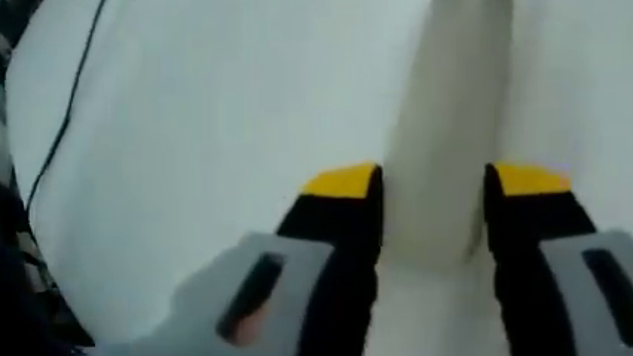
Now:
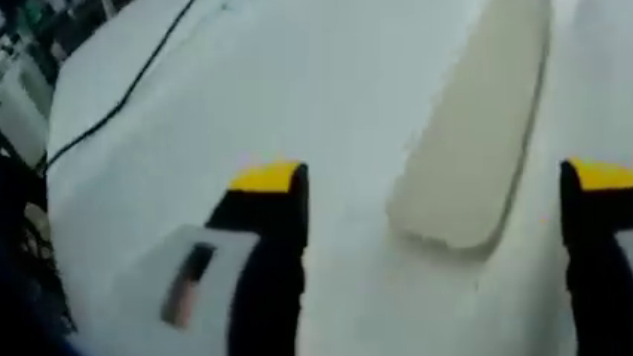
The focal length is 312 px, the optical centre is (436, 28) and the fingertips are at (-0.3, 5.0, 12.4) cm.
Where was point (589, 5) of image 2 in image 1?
out of view
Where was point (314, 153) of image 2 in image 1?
[283, 155]
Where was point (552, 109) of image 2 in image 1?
[518, 101]
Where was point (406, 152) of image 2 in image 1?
[380, 154]
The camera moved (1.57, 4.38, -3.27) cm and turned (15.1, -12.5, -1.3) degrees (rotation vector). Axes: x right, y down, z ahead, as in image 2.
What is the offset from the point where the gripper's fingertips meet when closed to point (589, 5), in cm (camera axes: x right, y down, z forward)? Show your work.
Match in image 1: out of view, so can't triangulate
Depth ≈ 29.5 cm
Right of the camera ≈ 15.9 cm
Down from the camera ≈ -2.4 cm
Offset = (right, down, depth) - fingertips = (15.9, -2.4, 29.5) - (-0.3, 5.0, 12.4) = (16.2, -7.4, 17.1) cm
Is that point where the fingertips would close? no
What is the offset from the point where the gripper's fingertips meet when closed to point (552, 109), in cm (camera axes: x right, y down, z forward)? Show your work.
Match in image 1: (518, 101)
Lens distortion: small
Corrected for the turn = (518, 101) rotated by (-15.1, 12.5, 1.3) degrees = (608, 211)
Parallax in y = 211 - 109 = 102 px
Pixels from centre = 211 - 28 = 183 px
Depth = (focal length * move down - pixels from centre * move ahead) / parallax = (312 * 4.38 - 183 * (-3.27)) / 102 = (1366.56 - (-598.41)) / 102 = 1964.97 / 102 = 19.3 cm
Right of the camera ≈ 7.7 cm
Down from the camera ≈ 5.4 cm
Offset = (right, down, depth) - fingertips = (7.7, 5.4, 19.3) - (-0.3, 5.0, 12.4) = (8.0, 0.4, 6.9) cm
Is that point where the fingertips would close? no
